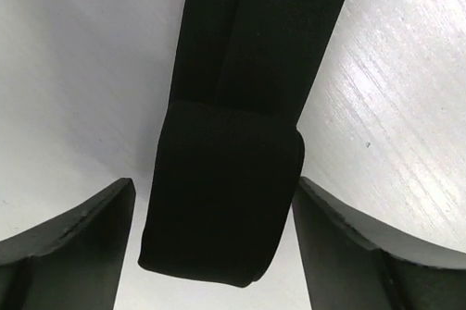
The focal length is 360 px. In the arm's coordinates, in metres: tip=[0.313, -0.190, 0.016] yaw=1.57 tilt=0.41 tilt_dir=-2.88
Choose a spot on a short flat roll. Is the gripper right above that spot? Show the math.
Short flat roll: at (222, 196)
Spot straight below the gripper: (209, 185)
Offset right in the picture ≈ 0.008 m
Offset up in the picture ≈ 0.020 m (measured in the arm's xy plane; from this camera angle, the point appears below the landing spot)
Picture right, in the arm's axes = (cos(yaw), sin(yaw)) = (cos(1.57), sin(1.57)) = (0.001, 1.000)
Picture up, in the arm's axes = (-sin(yaw), cos(yaw)) = (-1.000, 0.001)
Move = offset right × picture right + offset up × picture up = 0.008 × (0.001, 1.000) + 0.020 × (-1.000, 0.001) = (-0.020, 0.008) m
Goal = tip + move = (0.313, -0.190) + (-0.020, 0.008) = (0.293, -0.182) m
Distance to move = √((-0.020)² + 0.008²) = 0.022 m
Lined up (within 0.02 m)? 0.022 ≥ 0.02, so no
